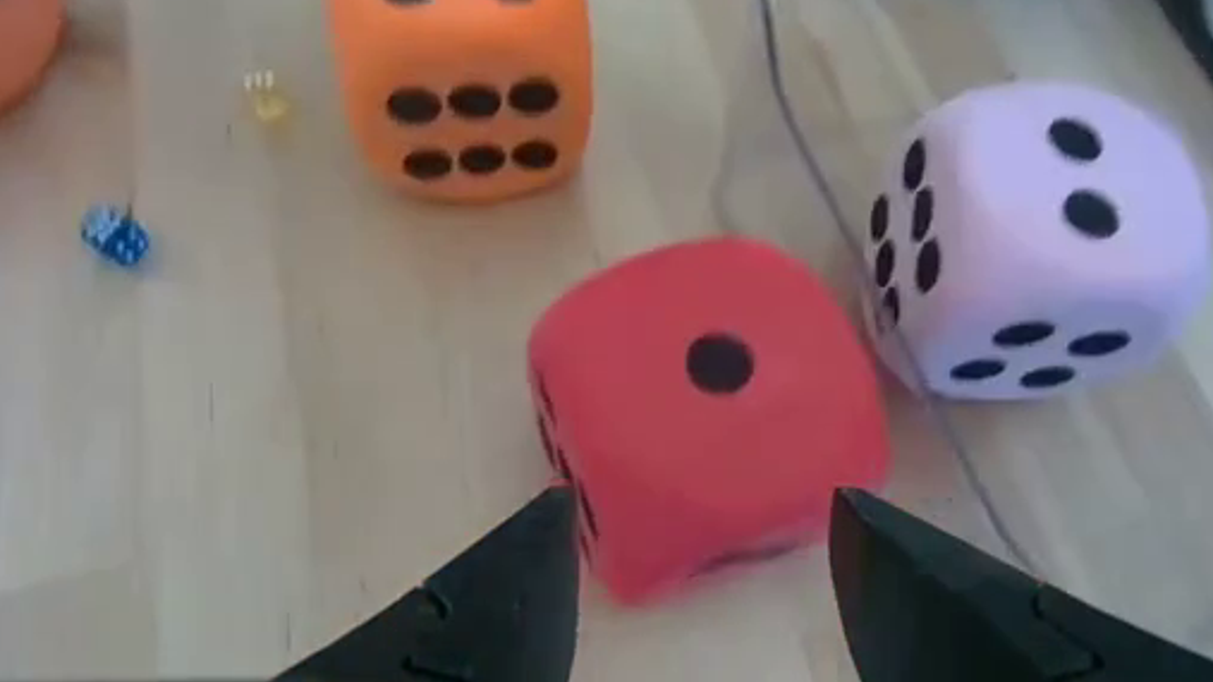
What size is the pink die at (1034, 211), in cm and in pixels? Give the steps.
Actual size ~ 10.2 cm
Opposite edges: (1024, 83), (1050, 395)
Size in pixels = sqrt((1050 - 1024)**2 + (395 - 83)**2) = 313 px
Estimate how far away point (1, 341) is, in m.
0.256
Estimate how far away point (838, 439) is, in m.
0.188
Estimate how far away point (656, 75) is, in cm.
33.3
